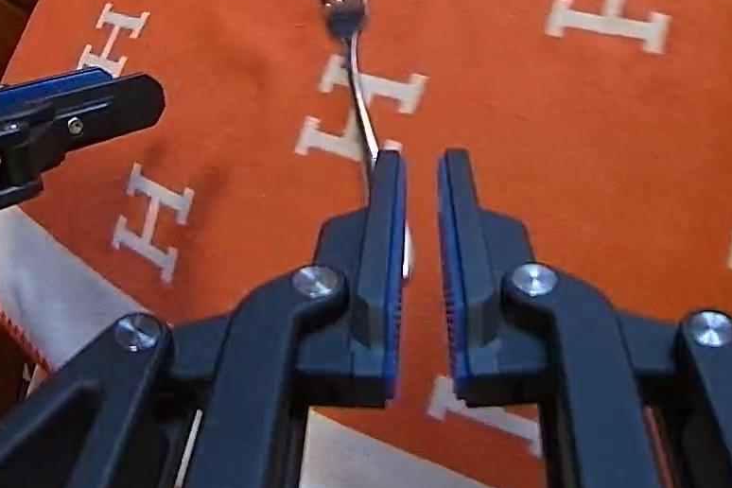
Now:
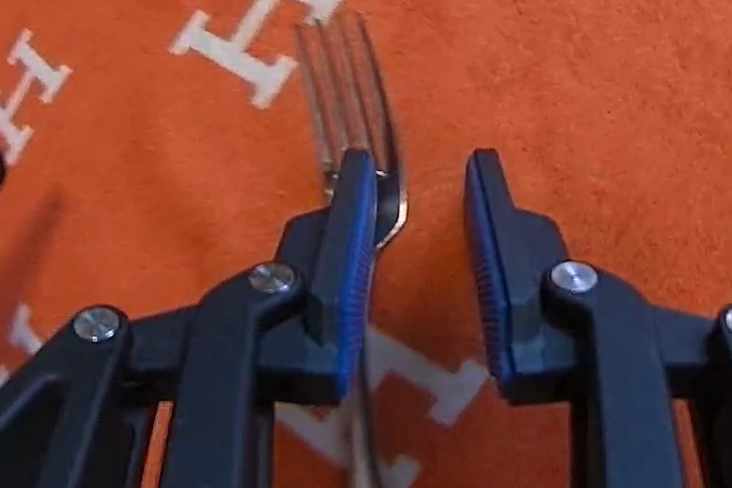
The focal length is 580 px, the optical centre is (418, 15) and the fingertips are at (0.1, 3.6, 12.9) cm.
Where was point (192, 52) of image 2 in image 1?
out of view
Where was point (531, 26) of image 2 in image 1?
out of view
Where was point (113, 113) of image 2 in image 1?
[186, 24]
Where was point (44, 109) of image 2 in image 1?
[134, 41]
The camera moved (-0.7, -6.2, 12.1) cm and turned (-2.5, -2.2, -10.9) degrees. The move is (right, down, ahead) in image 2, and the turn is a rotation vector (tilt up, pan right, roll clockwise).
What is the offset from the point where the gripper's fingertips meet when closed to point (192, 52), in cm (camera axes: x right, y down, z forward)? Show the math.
In image 1: out of view, so can't triangulate
Estimated depth ~ 17.3 cm
Right of the camera ~ -7.1 cm
Down from the camera ~ 1.2 cm
Offset = (right, down, depth) - fingertips = (-7.1, 1.2, 17.3) - (0.1, 3.6, 12.9) = (-7.2, -2.4, 4.4) cm
Between the fingers? no
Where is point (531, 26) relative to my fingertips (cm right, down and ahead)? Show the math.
In image 1: out of view, so can't triangulate
Estimated depth ~ 14.5 cm
Right of the camera = (x - centre x) * depth / focal length = (531 - 418) * 14.5 / 580 = 2.8 cm
Down from the camera = (y - centre y) * depth / focal length = (26 - 15) * 14.5 / 580 = 0.3 cm
Offset = (right, down, depth) - fingertips = (2.8, 0.3, 14.5) - (0.1, 3.6, 12.9) = (2.7, -3.3, 1.6) cm
Between the fingers? no
